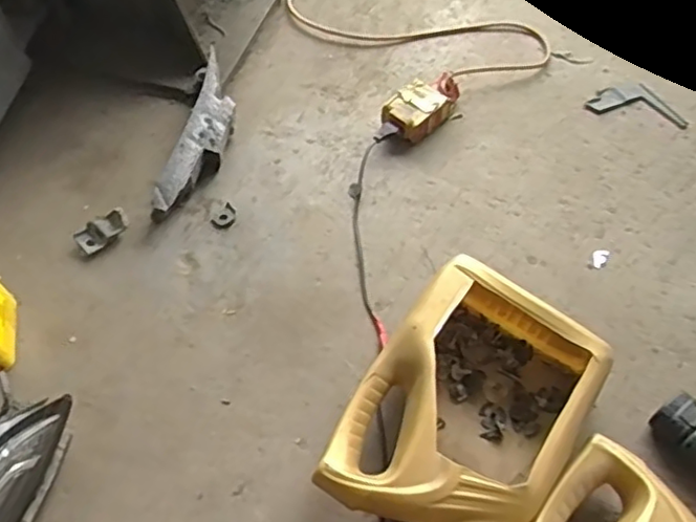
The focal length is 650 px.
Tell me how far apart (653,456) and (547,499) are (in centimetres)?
16.0

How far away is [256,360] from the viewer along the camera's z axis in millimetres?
786

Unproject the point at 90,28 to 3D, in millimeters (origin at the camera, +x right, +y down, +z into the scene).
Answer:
(-434, -391, 1091)

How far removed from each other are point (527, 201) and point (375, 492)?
1.563ft

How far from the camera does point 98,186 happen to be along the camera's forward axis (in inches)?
36.78

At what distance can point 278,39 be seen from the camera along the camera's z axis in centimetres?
110.5

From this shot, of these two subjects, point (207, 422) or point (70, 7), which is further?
point (70, 7)

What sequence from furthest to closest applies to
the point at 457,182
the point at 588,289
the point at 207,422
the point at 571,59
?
1. the point at 571,59
2. the point at 457,182
3. the point at 588,289
4. the point at 207,422

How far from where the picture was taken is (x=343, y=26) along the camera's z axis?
1.12 m

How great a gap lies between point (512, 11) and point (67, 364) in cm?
92.1

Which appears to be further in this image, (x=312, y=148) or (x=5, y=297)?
(x=312, y=148)

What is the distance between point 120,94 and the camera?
1029 mm

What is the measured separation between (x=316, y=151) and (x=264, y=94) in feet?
0.49

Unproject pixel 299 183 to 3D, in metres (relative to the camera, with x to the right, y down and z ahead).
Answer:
(-0.070, -0.110, 0.928)

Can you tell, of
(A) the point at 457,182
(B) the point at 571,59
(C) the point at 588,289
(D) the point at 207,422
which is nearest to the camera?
(D) the point at 207,422

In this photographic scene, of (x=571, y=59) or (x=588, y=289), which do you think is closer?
(x=588, y=289)

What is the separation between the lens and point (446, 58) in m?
1.07

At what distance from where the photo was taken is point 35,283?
84.7 cm

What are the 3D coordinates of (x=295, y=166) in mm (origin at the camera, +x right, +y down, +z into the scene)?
(-77, -139, 948)

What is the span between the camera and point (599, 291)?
82.7 cm

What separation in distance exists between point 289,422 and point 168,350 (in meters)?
0.18

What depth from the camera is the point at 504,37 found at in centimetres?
109.6

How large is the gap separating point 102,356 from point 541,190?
2.049ft
